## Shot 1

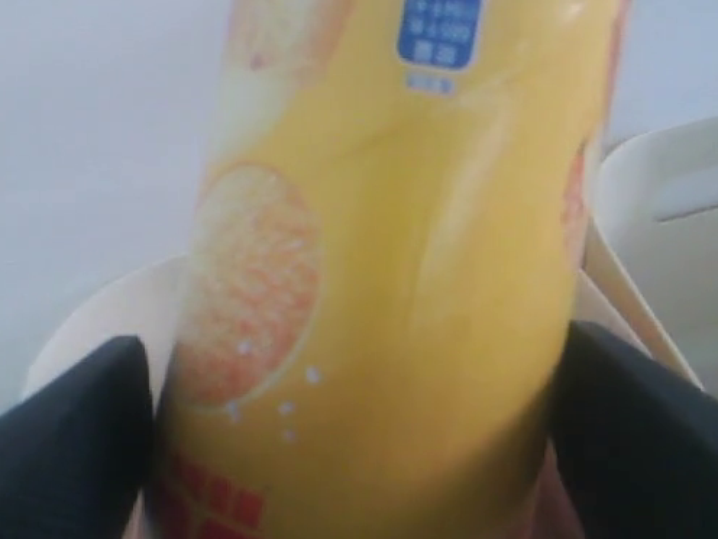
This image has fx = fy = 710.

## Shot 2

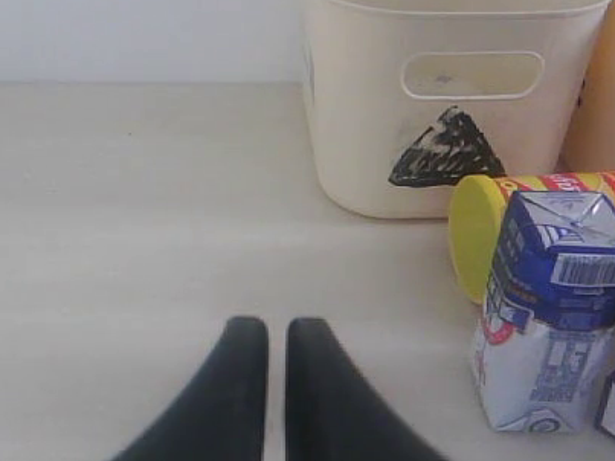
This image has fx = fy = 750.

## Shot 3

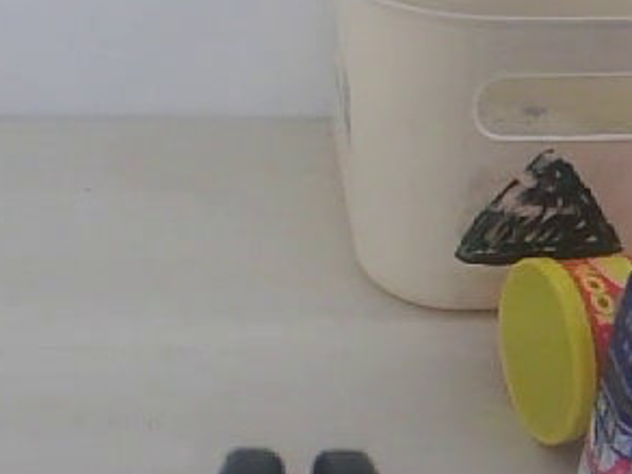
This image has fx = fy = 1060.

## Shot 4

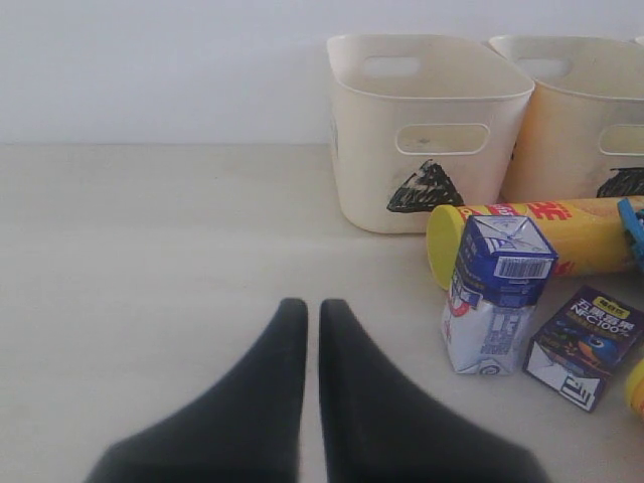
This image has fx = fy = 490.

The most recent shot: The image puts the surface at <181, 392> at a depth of 34.1cm.
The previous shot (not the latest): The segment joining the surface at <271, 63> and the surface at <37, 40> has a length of 14.5cm.
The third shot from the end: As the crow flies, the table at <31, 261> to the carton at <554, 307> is 30.8cm.
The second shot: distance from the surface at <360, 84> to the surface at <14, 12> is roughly 35.3cm
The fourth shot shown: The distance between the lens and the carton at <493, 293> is 30.9cm.
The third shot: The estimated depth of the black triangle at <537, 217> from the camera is 47.5cm.
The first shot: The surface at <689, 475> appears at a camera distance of 8.2cm.
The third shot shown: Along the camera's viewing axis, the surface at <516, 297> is 42.4cm out.
